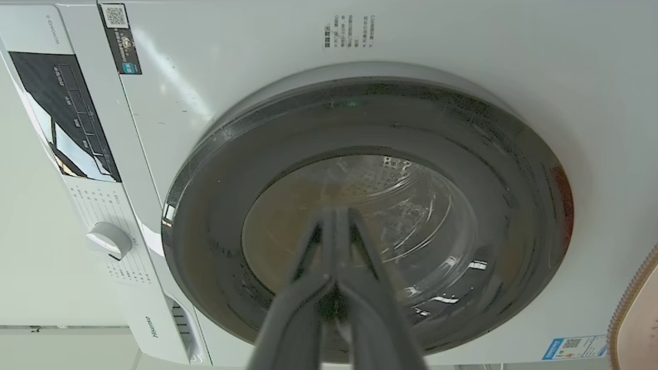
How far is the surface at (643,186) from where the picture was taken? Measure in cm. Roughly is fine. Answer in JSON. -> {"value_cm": 50}
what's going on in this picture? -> a gripper is held in front of a white front-loading washing machine with its round door shut, and the view is turned sideways.
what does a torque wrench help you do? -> it lets you tighten a bolt to a set amount of turning force.
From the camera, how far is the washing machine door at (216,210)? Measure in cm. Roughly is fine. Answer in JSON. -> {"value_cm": 46}
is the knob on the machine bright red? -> no, it's white or silvery
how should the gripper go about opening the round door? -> grip the rim's edge and pull gently
